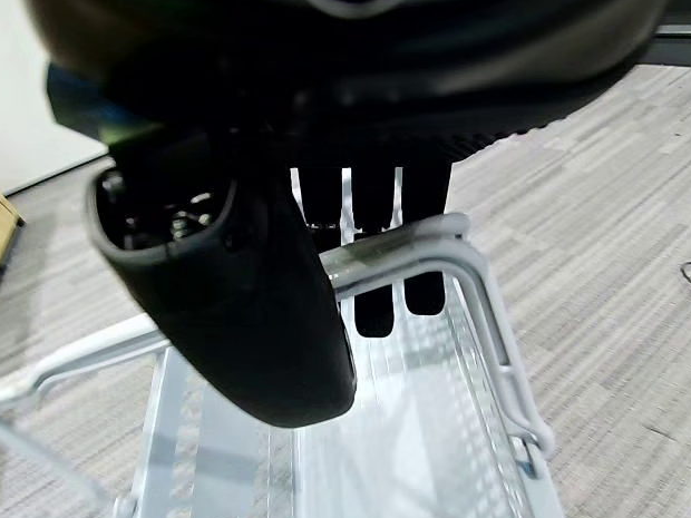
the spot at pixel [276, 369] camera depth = 70 millimetres
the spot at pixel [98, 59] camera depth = 45 millimetres
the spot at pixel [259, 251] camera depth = 56 millimetres
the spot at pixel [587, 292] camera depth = 760 millimetres
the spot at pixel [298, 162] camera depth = 64 millimetres
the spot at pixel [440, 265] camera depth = 93 millimetres
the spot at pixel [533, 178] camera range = 1104 millimetres
